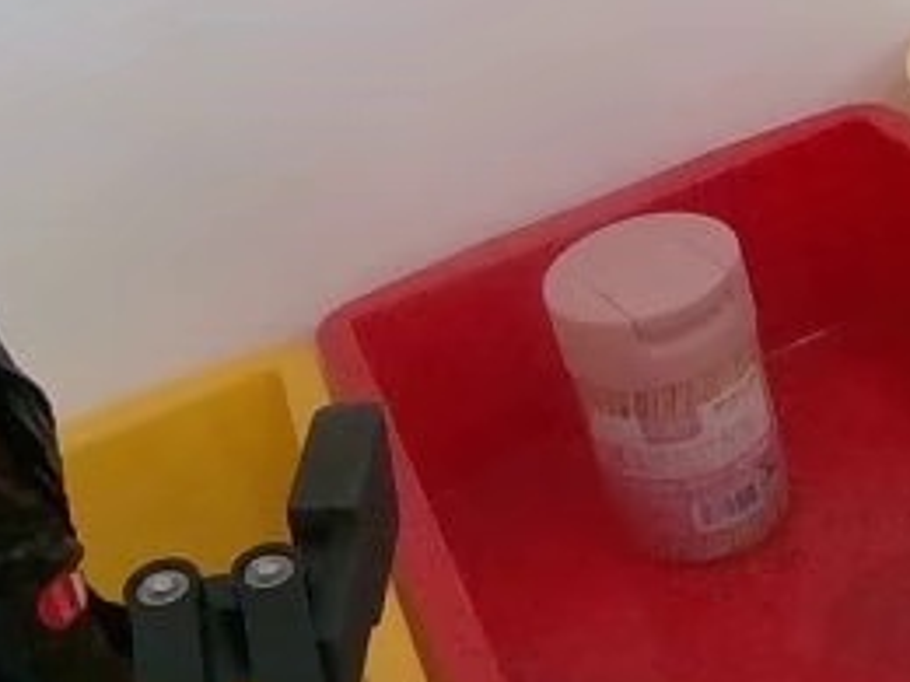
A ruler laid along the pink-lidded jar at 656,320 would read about 9.2 cm.
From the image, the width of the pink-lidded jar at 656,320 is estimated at 4.6 cm.
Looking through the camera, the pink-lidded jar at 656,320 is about 33.1 cm away.
